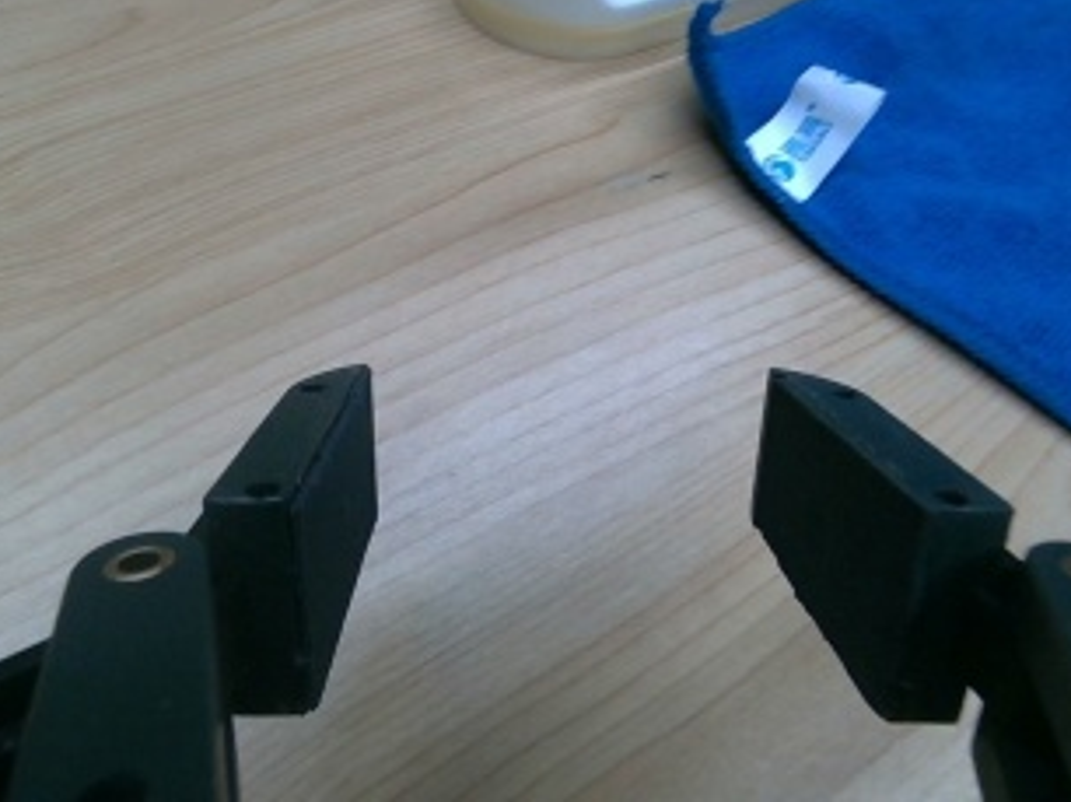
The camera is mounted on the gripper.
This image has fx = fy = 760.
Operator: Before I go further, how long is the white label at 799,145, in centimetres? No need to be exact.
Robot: About 3 centimetres.
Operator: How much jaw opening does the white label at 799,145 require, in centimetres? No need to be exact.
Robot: The white label at 799,145: about 2 centimetres.
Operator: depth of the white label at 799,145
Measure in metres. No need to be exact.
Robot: It's roughly 0.18 metres from the lens.
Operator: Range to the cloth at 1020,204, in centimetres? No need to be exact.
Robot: Approximately 18 centimetres.
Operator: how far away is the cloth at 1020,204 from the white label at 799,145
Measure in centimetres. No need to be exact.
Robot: approx 6 centimetres
